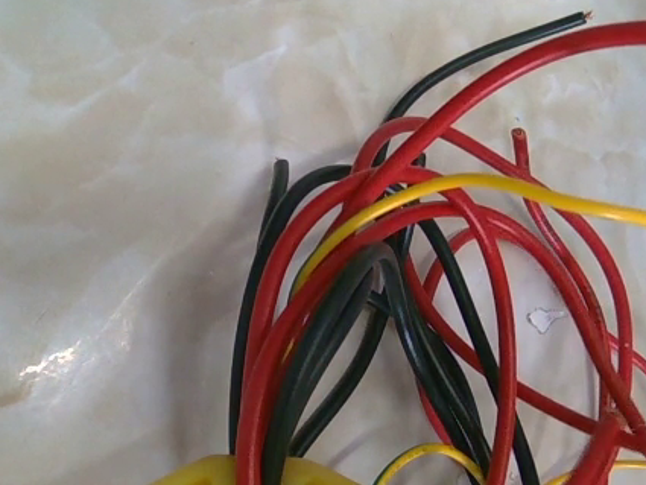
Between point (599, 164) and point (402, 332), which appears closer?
point (402, 332)

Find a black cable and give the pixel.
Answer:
[300,374]

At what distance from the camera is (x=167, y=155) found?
0.389 feet

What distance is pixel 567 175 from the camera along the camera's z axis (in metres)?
0.194

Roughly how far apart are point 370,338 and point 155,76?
0.072 meters

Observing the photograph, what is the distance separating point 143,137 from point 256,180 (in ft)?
0.084

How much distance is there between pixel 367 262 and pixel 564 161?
0.429ft

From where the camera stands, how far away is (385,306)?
136 millimetres

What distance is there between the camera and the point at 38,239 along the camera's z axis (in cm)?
10.1

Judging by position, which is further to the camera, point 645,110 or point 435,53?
point 645,110

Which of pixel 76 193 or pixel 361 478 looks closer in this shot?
pixel 76 193

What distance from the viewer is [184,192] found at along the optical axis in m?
0.119

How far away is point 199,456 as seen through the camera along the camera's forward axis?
10.9cm

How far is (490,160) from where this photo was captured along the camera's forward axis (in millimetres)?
162

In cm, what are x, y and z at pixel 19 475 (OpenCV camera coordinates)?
(-5.0, 3.8, 9.1)

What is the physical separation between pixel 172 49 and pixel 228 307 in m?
0.055

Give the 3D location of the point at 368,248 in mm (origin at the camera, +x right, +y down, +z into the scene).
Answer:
(6, 1, 89)

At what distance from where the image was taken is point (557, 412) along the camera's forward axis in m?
0.157
